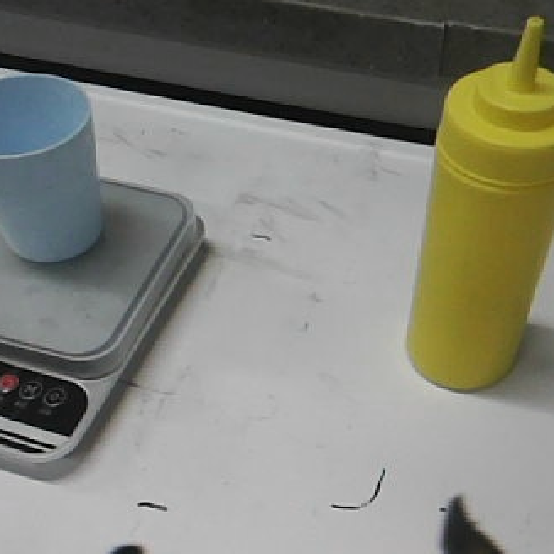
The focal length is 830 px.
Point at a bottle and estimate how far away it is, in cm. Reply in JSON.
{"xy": [512, 129], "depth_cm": 35.0}
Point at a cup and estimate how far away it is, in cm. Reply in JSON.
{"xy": [21, 130], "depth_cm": 46.5}
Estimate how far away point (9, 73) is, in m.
0.683
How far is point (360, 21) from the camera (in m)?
0.555
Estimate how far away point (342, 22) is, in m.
0.560
